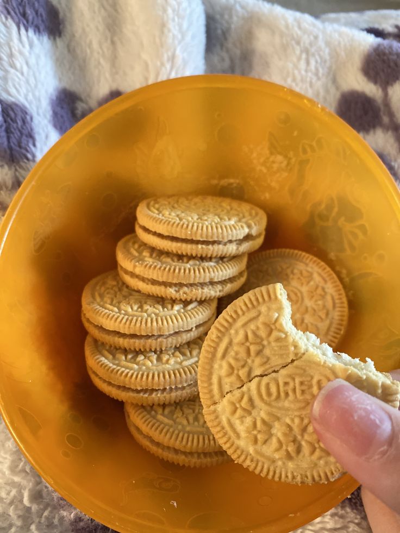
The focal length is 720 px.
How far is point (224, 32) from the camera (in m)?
0.29
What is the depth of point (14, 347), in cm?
22.6
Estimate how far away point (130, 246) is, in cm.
25.5
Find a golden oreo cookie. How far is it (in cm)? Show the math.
Pixel: (138, 309)
Opposite edges: (82, 299), (209, 318)
Apparent size = √((209 − 82)² + (318 − 299)²) = 128 px
Actual size ≈ 4.3 cm
Depth = focal length × actual size / apparent size = 720 × 4.3 / 128 = 24.2 cm
